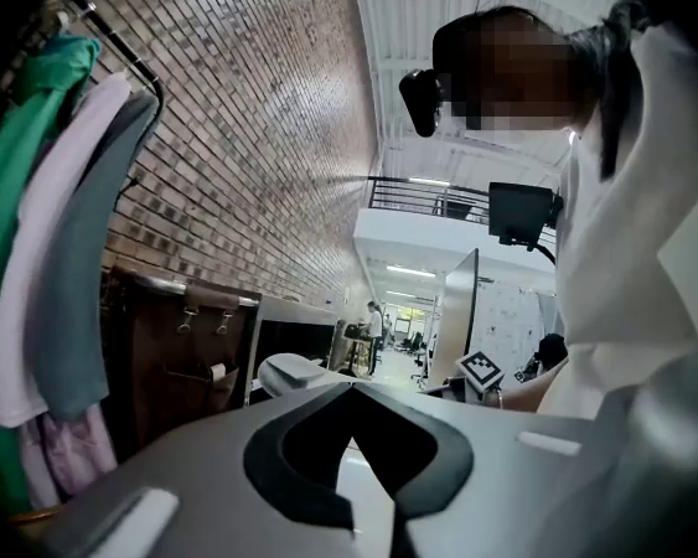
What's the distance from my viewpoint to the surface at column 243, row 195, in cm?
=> 91.3
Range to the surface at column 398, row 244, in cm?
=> 313.5
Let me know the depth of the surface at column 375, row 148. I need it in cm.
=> 400.2
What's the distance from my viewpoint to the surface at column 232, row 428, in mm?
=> 50
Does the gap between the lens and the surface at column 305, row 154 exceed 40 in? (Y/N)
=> Y.
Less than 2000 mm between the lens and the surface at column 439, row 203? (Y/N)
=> N.
